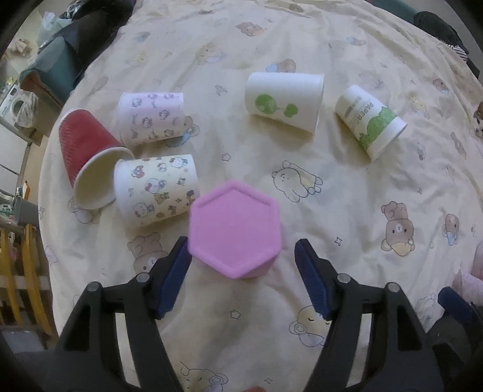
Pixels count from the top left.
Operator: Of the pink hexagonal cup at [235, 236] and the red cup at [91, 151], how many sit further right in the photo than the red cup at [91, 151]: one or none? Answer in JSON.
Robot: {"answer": "one"}
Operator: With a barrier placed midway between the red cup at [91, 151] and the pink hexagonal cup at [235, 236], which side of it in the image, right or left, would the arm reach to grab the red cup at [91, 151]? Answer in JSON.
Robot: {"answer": "left"}
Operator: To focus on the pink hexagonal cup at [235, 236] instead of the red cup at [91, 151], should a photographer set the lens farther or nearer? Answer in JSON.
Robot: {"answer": "nearer"}
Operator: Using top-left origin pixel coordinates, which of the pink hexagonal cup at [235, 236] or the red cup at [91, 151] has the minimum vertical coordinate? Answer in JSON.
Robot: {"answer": "the red cup"}
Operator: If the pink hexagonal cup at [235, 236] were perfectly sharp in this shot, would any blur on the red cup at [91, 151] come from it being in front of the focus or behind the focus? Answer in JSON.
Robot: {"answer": "behind the focus"}
